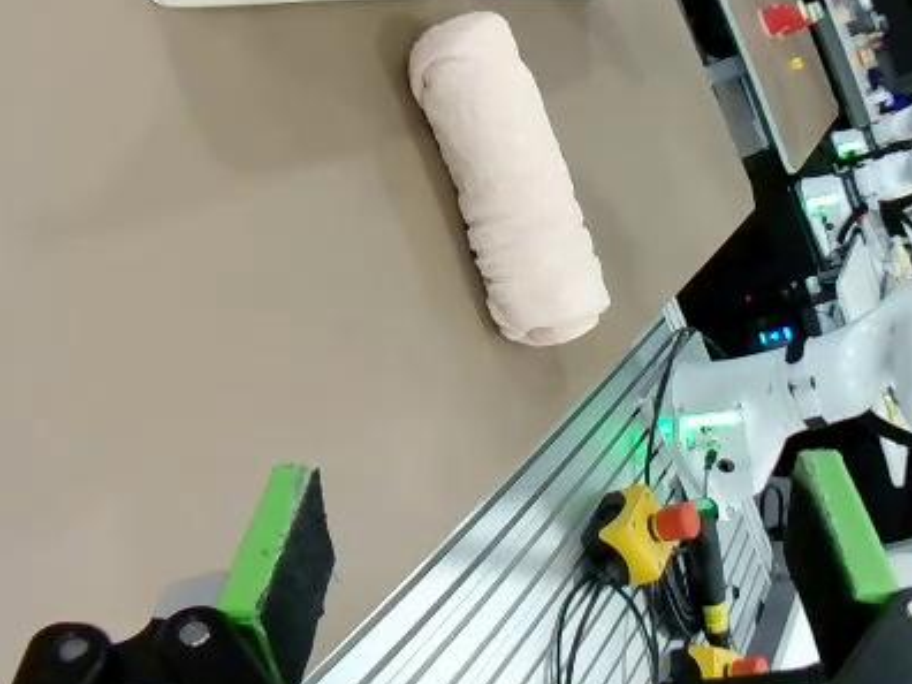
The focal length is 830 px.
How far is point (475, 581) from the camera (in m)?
0.66
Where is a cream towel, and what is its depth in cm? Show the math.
Position in the image: (473, 86)
Endpoints: (451, 19), (563, 339)
Size in the image = √((563 − 451)² + (339 − 19)²) = 339 px
True size ≈ 21.3 cm
Distance from the camera = focal length × true size / size in the image = 830 × 21.3 / 339 = 52.2 cm
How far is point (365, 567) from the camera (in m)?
0.39
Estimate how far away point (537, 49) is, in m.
0.71
